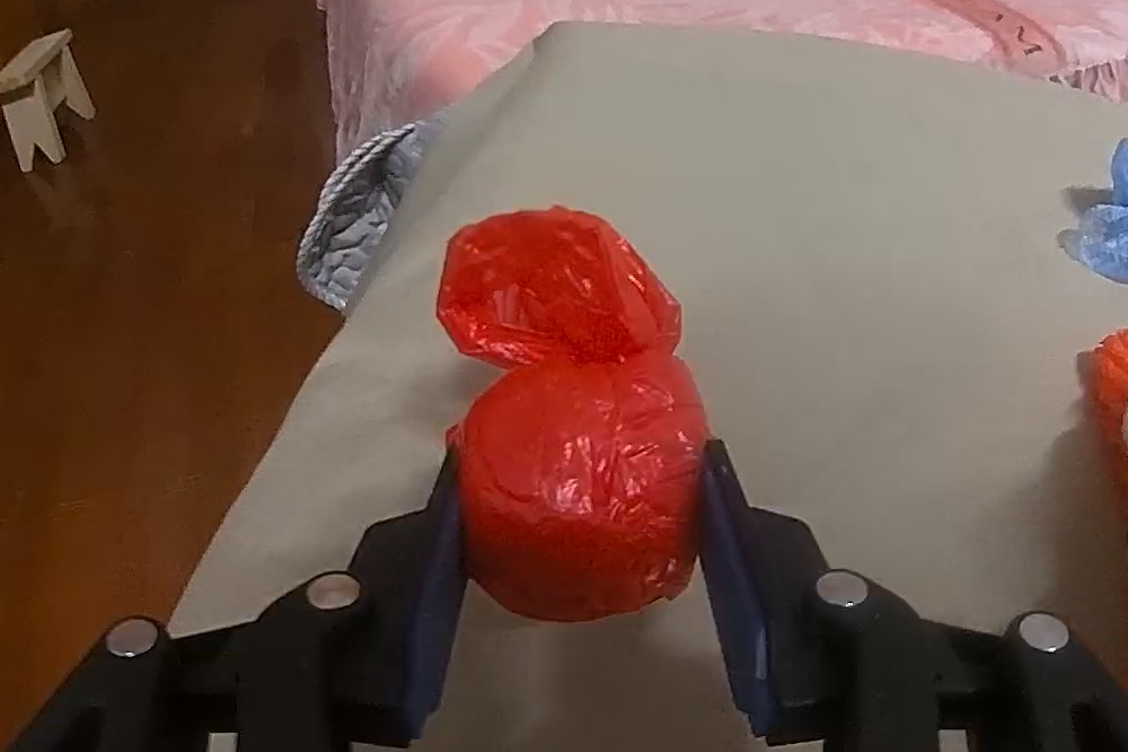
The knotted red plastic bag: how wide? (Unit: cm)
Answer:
Just about 4.2cm.
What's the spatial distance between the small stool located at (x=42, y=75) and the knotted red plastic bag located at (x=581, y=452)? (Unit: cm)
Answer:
Estimated: 189.8cm.
